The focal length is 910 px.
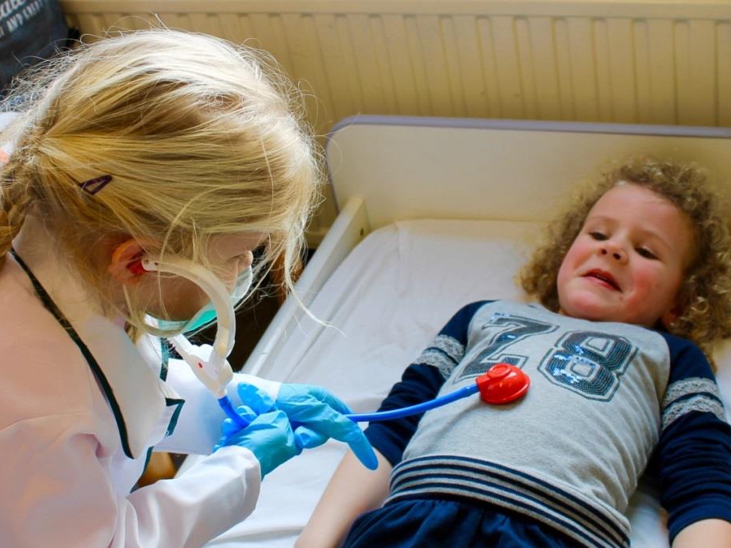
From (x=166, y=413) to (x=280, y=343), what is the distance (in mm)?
507

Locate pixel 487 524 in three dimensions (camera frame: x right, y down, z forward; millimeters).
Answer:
(145, 298, 1080)

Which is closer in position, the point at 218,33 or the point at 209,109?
the point at 209,109

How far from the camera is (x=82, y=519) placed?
2.95 feet

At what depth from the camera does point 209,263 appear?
35.5 inches

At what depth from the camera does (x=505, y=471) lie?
112 cm

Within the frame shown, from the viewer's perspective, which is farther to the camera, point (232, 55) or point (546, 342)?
point (546, 342)

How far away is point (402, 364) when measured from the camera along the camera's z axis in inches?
60.4

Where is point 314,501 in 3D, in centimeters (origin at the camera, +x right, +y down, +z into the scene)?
(-7, 33, 131)

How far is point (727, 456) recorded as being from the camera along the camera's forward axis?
1.20m

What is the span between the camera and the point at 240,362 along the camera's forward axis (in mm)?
2002

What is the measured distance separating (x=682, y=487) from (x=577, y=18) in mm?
843

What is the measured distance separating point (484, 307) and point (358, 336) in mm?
260

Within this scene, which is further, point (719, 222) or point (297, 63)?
point (297, 63)

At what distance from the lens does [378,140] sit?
180cm

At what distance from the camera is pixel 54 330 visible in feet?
2.90

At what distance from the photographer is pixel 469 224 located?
1795mm

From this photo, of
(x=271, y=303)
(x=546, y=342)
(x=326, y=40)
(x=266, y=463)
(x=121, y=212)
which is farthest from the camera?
(x=271, y=303)

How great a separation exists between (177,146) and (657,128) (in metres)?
1.03

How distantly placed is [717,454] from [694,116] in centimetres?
71

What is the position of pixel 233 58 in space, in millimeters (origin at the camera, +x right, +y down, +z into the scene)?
(-138, -226, 950)

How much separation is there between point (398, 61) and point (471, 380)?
31.1 inches

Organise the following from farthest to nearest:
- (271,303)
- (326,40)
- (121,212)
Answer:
(271,303), (326,40), (121,212)
